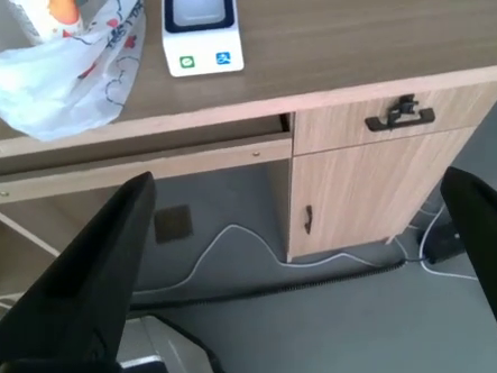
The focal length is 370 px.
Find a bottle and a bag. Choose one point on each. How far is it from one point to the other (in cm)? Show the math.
Bottle: pixel (48, 17), depth ≈ 39.8 cm
Bag: pixel (53, 84), depth ≈ 40.1 cm
Difference across the image ≈ 7.4 cm
Depth difference = 40.1 - 39.8 = 0.3 cm
Distance = √(difference across the image² + depth difference²) = √(7.4² + 0.3²) = 7.4 cm
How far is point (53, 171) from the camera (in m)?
0.535
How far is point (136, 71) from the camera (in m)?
0.484
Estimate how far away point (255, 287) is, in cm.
104.6
